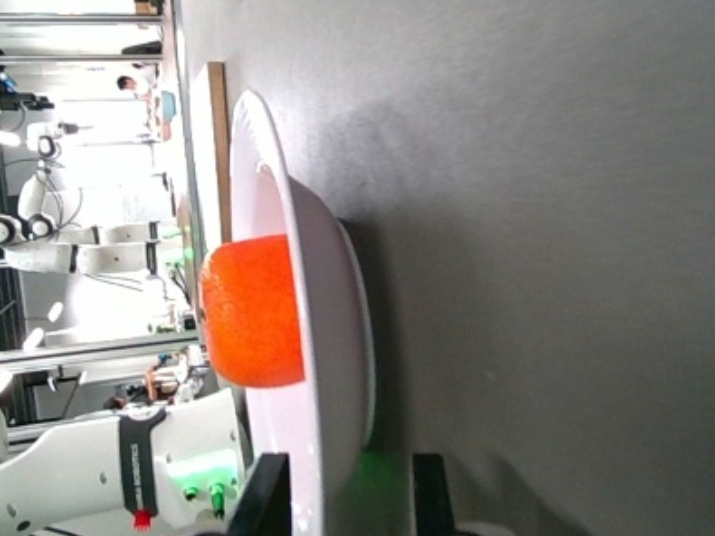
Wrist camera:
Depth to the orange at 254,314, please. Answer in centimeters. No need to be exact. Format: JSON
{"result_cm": 27}
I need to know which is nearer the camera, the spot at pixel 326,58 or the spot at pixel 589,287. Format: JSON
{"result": "spot at pixel 589,287"}
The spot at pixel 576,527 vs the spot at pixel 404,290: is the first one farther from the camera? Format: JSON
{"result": false}
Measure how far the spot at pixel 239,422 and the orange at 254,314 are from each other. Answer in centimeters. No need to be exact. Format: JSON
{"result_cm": 64}
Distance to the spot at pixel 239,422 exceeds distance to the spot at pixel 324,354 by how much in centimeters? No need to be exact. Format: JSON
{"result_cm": 66}
